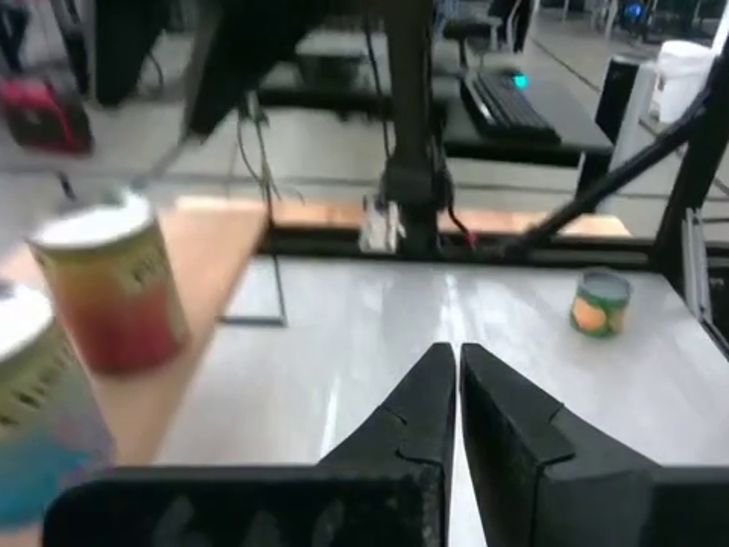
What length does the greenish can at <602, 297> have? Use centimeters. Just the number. 8.2
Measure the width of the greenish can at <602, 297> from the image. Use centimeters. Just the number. 5.6
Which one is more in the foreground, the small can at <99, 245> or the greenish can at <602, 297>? small can
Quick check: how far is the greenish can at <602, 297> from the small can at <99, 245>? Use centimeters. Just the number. 49.2
